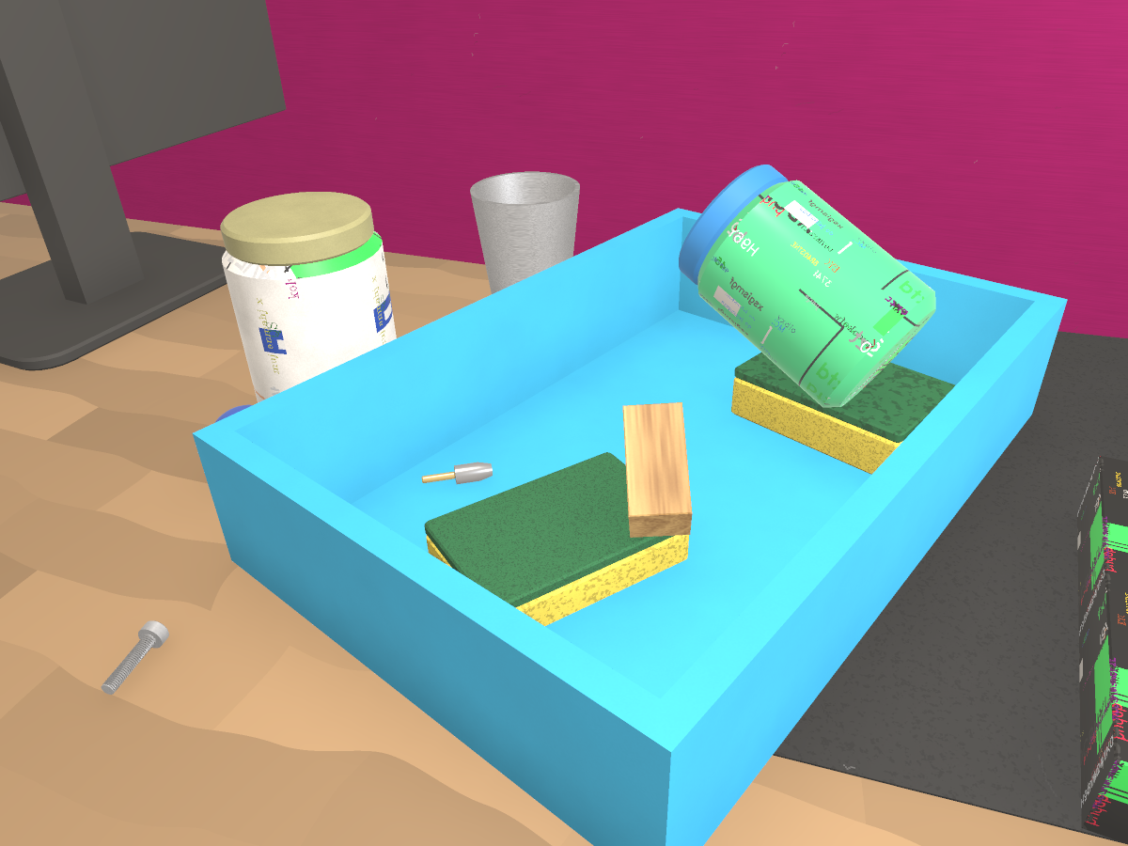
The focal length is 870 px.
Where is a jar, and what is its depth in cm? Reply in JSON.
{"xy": [804, 284], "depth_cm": 42.0}
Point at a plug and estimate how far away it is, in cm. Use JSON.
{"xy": [463, 474], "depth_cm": 46.5}
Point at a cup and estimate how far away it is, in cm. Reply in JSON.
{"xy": [524, 227], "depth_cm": 58.1}
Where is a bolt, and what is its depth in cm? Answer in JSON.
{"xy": [147, 641], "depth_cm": 37.4}
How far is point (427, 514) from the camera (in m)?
0.449
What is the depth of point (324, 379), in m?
0.426
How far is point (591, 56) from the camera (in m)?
0.839
